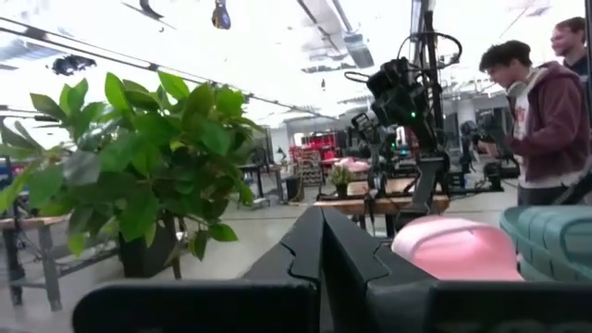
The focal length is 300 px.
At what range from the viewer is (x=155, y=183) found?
0.265 m

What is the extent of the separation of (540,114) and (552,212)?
5.126ft

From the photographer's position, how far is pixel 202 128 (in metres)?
0.275

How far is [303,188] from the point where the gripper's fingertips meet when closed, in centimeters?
610.7

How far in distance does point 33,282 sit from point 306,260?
3.986 m

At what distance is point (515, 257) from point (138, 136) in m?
0.350

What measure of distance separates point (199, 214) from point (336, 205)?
1.632 meters

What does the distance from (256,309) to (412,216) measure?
2.416 feet

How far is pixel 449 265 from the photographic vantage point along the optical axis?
0.274 meters

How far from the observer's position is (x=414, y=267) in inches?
2.53

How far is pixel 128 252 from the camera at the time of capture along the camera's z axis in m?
3.357

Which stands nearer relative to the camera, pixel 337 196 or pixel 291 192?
pixel 337 196

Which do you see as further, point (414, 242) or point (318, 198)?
point (318, 198)

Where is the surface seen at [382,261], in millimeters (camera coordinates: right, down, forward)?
(19, 20, 66)

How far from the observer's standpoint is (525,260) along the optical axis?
0.330 meters

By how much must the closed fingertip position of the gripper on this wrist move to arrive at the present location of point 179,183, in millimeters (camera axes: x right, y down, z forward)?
(-117, -6, 162)

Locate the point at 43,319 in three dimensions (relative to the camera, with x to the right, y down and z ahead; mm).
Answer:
(-2256, 1340, 2633)

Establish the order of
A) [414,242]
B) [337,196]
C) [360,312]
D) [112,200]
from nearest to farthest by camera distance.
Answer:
[360,312] < [112,200] < [414,242] < [337,196]

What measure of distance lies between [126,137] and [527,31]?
5.698m

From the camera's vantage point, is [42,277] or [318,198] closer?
[318,198]

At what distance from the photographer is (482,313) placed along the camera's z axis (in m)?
0.036

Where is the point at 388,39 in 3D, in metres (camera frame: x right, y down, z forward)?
(1.496, -2.130, 4.897)

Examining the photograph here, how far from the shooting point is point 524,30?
4.326 m

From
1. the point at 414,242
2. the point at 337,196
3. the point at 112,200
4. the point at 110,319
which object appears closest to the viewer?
the point at 110,319

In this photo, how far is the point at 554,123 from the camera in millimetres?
1414

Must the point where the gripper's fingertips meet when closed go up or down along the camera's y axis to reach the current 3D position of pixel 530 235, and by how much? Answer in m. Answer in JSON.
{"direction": "down", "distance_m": 0.052}

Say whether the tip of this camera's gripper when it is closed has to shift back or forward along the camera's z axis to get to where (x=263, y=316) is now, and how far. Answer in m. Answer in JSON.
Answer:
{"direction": "back", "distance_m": 0.074}
